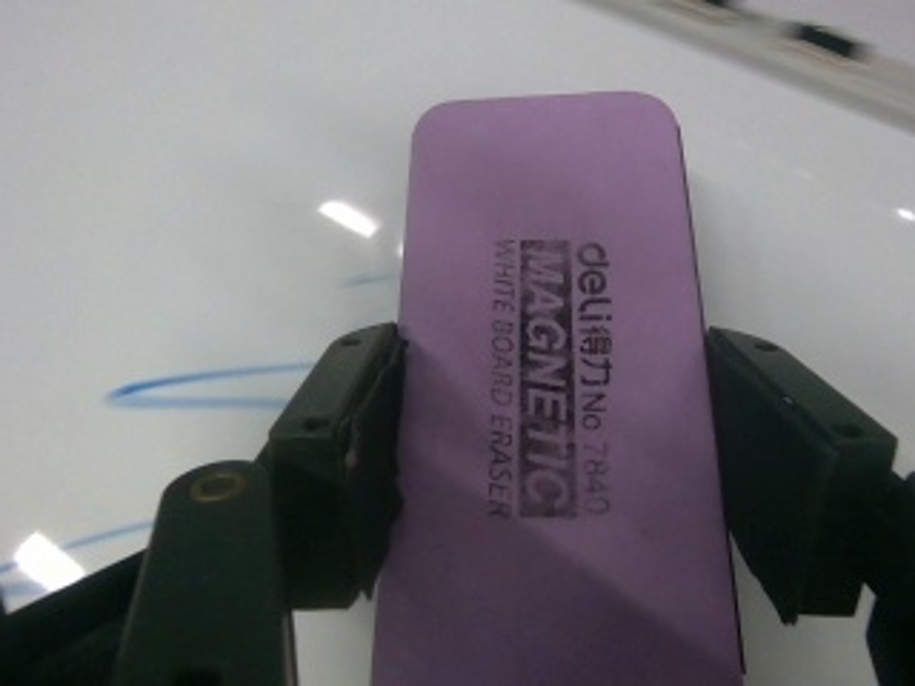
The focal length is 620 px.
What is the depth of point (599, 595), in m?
0.078
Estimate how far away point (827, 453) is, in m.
0.064
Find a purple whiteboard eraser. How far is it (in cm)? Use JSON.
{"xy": [559, 578], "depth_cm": 7.9}
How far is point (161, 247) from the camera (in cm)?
14.4
